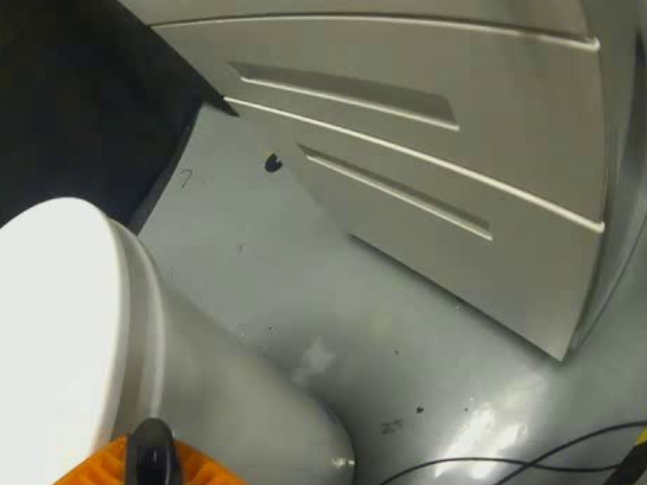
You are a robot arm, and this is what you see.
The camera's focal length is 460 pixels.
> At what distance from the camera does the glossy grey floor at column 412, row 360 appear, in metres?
0.525 m
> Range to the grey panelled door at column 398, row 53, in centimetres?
19.7 cm
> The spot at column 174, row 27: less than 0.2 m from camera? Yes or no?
no
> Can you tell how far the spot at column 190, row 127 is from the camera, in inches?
46.5 in
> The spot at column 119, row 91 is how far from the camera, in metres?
0.976 m
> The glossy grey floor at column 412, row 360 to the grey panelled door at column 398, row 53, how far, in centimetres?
42.0 cm
